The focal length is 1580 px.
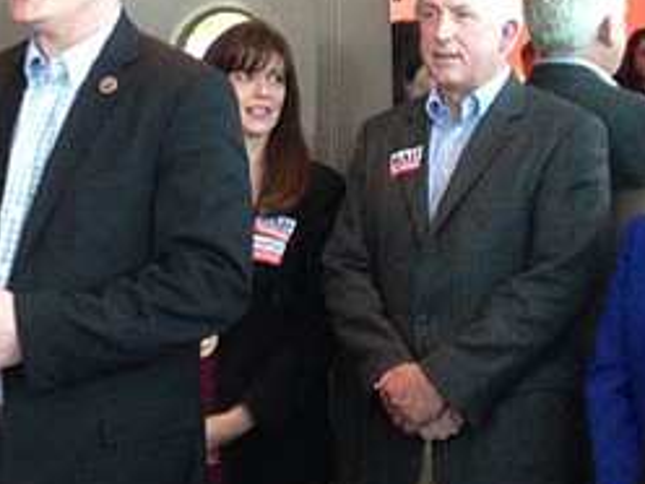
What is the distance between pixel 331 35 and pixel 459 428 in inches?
49.7

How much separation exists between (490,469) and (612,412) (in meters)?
0.35

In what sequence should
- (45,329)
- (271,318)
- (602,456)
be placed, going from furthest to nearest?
1. (271,318)
2. (602,456)
3. (45,329)

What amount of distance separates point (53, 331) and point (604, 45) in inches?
62.9

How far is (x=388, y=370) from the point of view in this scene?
3097 millimetres

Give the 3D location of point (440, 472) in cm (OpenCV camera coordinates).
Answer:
(23, 45, 309)

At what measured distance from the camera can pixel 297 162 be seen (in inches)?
141

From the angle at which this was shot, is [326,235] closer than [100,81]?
No

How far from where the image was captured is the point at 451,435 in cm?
307

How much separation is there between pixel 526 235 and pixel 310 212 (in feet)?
2.00

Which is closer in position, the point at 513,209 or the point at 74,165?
the point at 74,165

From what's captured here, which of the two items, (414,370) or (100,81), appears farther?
(414,370)

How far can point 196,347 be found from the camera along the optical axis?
2464 millimetres

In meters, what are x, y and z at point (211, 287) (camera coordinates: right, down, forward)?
(-0.16, 0.07, 2.32)

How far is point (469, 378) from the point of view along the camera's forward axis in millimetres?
2954

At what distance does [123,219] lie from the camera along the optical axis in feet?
7.71

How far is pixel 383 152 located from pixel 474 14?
37cm

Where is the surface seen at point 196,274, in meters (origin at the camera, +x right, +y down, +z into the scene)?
(-0.18, 0.05, 2.30)

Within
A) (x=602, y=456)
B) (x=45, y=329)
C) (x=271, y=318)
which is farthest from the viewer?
(x=271, y=318)

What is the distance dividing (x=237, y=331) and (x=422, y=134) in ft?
1.93

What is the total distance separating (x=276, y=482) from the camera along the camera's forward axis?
11.3ft

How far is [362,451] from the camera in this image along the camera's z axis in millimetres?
3369

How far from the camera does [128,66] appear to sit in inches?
96.0
